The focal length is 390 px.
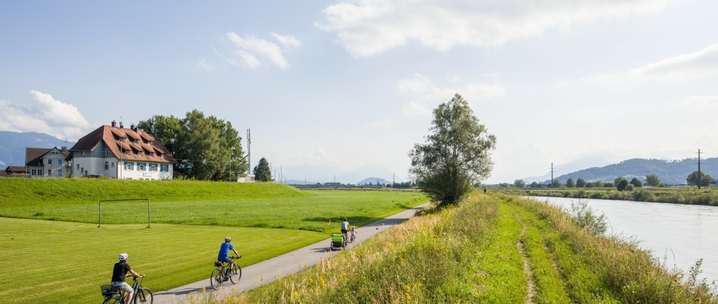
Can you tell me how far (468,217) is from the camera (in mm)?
21359

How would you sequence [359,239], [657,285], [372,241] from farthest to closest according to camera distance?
[359,239]
[372,241]
[657,285]

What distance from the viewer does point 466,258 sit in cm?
1291

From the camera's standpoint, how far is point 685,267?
20828 millimetres

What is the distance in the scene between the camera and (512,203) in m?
54.9

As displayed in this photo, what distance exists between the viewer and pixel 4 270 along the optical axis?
56.6 feet

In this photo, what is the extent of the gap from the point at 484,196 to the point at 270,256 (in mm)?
42668

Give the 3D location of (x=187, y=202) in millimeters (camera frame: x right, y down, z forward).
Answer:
(-27066, 8028, 61656)

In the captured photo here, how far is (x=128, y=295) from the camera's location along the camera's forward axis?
11953mm

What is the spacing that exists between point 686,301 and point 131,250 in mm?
24939

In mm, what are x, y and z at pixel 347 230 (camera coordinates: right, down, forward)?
(-713, 4989, 24703)

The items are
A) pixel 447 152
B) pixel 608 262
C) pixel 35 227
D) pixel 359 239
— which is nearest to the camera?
pixel 608 262

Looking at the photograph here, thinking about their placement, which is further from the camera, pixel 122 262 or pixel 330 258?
pixel 330 258

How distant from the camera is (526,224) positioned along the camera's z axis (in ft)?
97.0

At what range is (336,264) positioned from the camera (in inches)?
496

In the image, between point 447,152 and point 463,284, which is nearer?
point 463,284

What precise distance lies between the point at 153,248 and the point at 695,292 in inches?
977

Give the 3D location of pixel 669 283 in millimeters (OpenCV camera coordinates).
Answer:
(8672, 3668, 10914)

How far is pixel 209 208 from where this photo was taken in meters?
51.9

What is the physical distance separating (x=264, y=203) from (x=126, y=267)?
5493 centimetres

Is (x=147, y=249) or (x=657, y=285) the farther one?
(x=147, y=249)

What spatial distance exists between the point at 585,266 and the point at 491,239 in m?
3.99

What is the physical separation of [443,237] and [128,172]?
75.6 meters
